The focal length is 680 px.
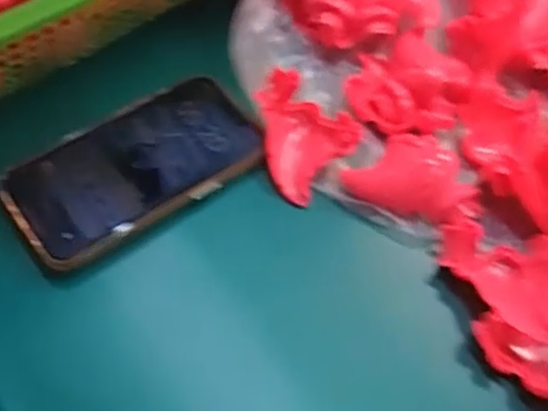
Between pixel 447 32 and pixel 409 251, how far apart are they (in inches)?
6.14

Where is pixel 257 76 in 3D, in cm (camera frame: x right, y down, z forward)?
(-1.1, -8.4, 44.2)

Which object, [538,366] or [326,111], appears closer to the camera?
[538,366]

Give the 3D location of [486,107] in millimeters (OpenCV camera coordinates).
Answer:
(128, -59, 423)

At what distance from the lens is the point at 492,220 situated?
40.3 cm

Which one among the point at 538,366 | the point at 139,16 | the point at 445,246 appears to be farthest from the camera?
the point at 139,16

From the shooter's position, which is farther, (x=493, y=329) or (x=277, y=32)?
(x=277, y=32)

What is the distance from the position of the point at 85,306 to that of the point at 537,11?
0.337 metres

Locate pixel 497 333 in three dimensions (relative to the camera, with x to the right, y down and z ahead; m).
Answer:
(0.110, 0.063, 0.353)

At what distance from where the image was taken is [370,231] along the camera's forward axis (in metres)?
0.398

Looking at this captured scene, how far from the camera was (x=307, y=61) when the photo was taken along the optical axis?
1.460 feet

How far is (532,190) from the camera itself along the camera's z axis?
0.381m

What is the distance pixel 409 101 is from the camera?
42.2cm

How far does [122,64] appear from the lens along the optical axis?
1.498ft

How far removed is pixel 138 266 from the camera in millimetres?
385

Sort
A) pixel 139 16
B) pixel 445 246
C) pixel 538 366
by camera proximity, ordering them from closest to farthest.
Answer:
pixel 538 366, pixel 445 246, pixel 139 16

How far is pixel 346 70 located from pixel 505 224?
13.5 centimetres

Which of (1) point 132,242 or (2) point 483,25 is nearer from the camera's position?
(1) point 132,242

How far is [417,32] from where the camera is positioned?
1.473 feet

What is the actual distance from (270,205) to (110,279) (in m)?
0.101

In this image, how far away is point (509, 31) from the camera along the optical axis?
0.427 m

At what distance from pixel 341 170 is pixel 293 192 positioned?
31 mm

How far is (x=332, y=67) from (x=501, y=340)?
19.7cm
